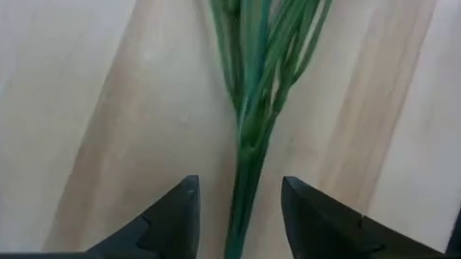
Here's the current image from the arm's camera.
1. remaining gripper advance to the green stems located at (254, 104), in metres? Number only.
0.009
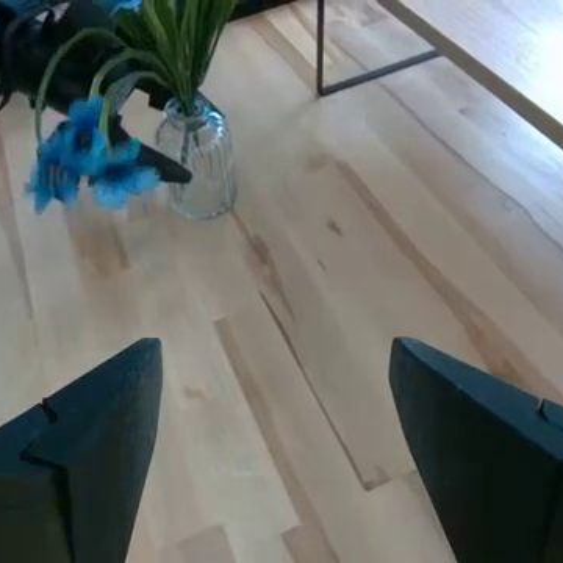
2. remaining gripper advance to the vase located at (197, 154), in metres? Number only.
0.314
